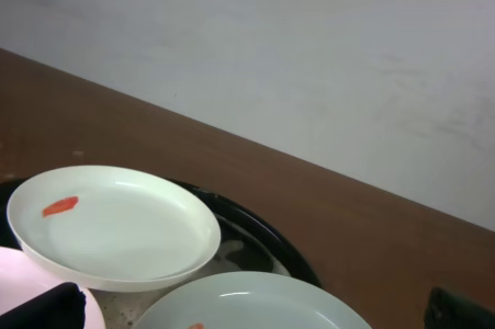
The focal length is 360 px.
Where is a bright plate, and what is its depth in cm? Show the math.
Pixel: (279, 325)
Edge pixels: (138, 321), (363, 321)
Apparent span = 363 − 138 = 225 px
True span ≈ 18.1 cm
Distance from the camera = focal length × true span ÷ apparent span = 360 × 18.1 ÷ 225 = 29.0 cm
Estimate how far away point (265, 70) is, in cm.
60.0
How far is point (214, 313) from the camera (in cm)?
29.9
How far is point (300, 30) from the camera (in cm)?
56.0
